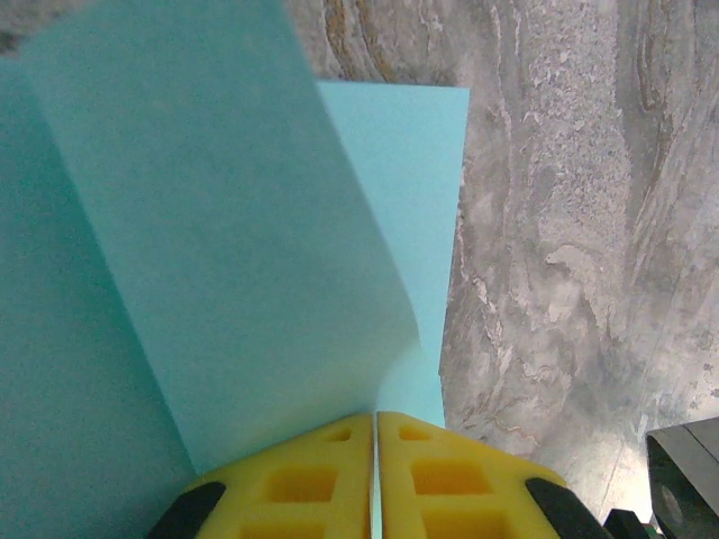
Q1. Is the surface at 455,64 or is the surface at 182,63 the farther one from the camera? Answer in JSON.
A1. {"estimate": "surface at 455,64"}

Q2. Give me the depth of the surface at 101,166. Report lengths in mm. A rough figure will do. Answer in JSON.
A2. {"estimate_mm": 48}

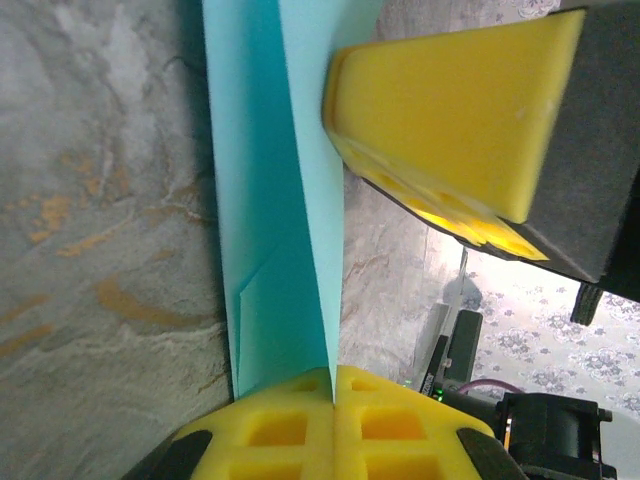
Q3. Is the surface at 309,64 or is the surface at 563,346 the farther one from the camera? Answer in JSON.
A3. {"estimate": "surface at 563,346"}

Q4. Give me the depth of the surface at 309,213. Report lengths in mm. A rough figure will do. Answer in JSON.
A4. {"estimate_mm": 76}

